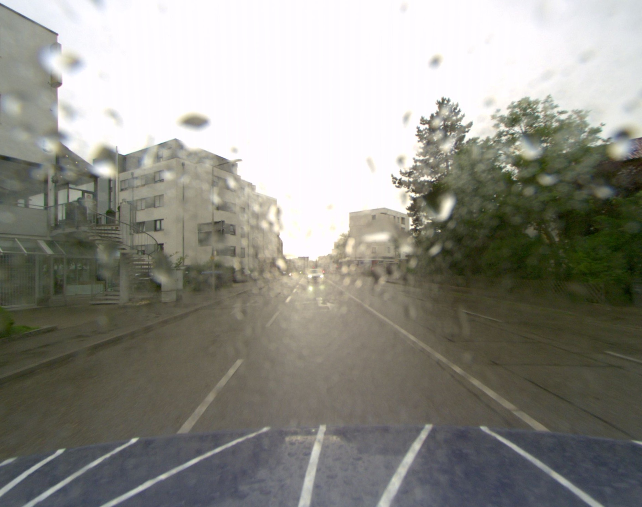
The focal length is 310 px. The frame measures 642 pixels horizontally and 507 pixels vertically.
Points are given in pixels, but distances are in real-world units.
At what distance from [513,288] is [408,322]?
10919 millimetres

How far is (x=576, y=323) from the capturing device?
9331 millimetres

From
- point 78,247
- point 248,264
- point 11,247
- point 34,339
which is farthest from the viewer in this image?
point 248,264

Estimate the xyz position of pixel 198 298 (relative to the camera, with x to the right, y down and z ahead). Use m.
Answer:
(-6.54, 2.40, 16.74)

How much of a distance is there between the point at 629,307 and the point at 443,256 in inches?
672

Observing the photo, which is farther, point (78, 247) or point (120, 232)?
point (78, 247)

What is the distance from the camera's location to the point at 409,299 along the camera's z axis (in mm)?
15321

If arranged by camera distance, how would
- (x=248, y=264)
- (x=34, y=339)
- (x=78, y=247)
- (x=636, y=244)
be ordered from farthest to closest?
(x=248, y=264) → (x=78, y=247) → (x=636, y=244) → (x=34, y=339)

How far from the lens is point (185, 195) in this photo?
36.3m

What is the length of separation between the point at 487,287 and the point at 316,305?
11.8 metres

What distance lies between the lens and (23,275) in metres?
14.2

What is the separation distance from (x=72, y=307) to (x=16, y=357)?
10012 millimetres

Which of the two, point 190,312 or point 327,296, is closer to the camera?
point 190,312

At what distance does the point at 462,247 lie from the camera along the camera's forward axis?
83.2 ft

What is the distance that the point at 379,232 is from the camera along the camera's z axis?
79.4 metres

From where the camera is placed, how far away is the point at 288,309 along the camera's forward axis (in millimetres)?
12396

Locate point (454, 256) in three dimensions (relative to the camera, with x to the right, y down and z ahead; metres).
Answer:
(10.89, 0.25, 25.37)

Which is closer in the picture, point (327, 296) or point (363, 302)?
point (363, 302)

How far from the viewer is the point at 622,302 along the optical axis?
11.5 metres

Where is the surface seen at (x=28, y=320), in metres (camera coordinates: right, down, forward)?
(-10.08, 2.33, 10.83)

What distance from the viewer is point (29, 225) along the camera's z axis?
14306mm

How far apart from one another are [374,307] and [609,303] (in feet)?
27.9

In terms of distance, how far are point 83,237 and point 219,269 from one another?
9.89 meters
